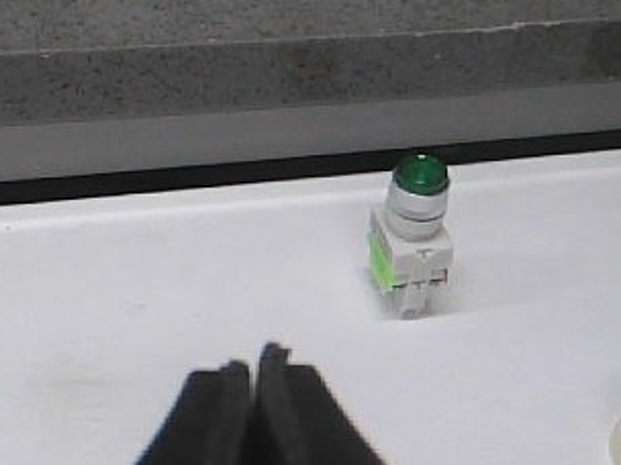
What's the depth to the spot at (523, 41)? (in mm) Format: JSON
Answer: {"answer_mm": 539}
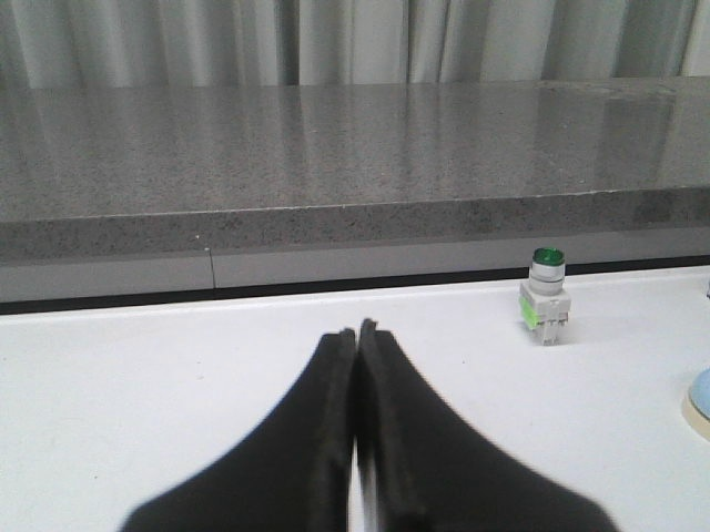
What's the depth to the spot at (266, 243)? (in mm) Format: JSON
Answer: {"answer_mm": 508}
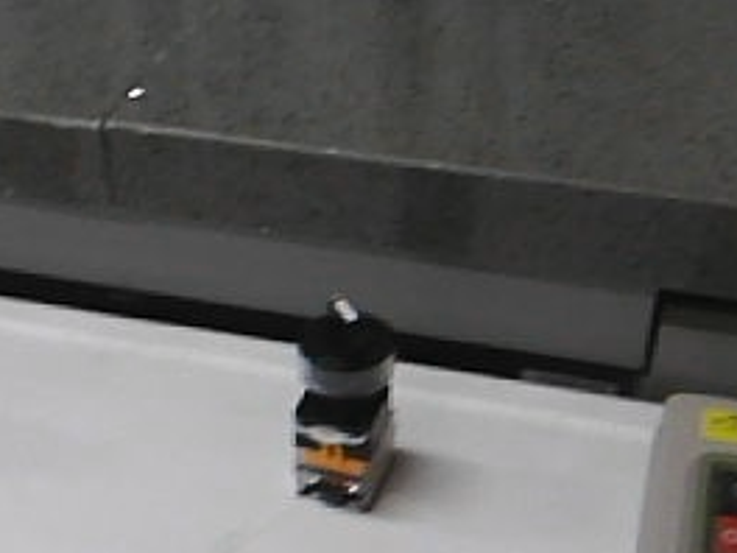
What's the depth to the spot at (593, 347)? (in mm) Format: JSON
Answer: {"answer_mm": 561}
